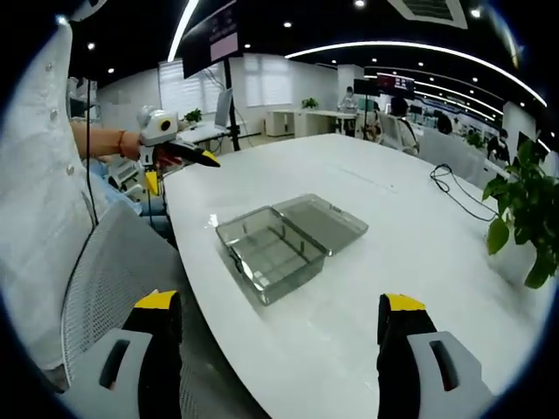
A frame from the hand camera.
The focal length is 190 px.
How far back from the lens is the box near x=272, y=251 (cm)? About 31.8 centimeters.
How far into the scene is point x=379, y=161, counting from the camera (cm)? About 71.7 centimeters.
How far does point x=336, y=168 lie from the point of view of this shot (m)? About 0.647 meters.
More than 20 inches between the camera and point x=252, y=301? No.
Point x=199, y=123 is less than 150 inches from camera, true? Yes.
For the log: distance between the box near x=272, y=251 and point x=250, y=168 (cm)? About 44.0 centimeters.
